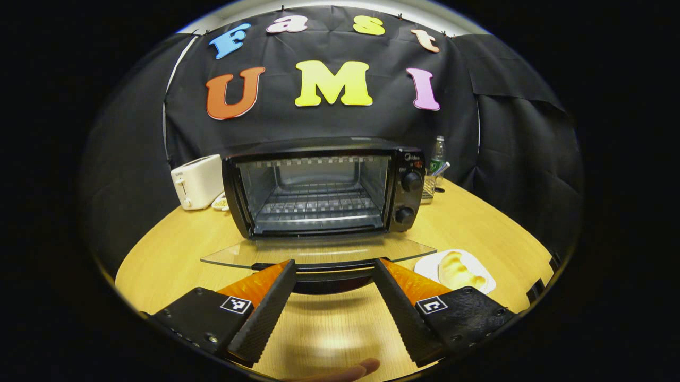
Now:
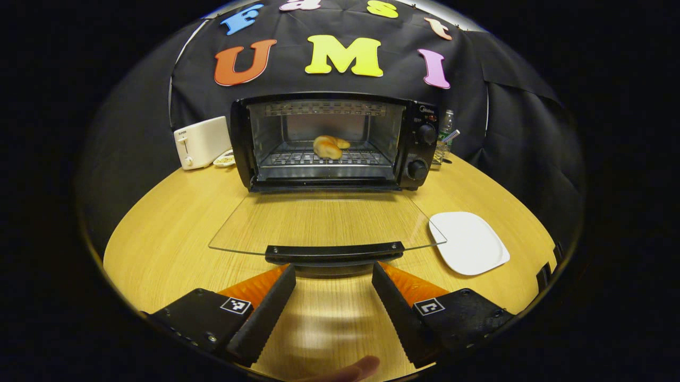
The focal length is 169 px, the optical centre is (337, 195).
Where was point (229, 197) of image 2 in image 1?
[230, 243]
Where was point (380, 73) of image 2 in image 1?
[370, 101]
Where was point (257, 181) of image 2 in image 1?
[255, 233]
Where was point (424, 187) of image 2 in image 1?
[413, 228]
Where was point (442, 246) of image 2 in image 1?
hidden
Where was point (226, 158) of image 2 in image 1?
[223, 201]
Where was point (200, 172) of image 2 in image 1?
[199, 213]
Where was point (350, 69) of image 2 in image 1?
[340, 99]
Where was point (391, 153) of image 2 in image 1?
[379, 201]
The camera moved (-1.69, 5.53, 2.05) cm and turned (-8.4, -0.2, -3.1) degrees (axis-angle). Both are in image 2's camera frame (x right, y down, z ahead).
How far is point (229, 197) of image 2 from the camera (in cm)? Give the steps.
In image 1: (230, 243)
Lens distortion: too large to triangulate
Depth ≈ 27.9 cm
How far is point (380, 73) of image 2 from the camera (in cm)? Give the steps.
In image 1: (370, 101)
Lens distortion: too large to triangulate
Depth ≈ 51.5 cm
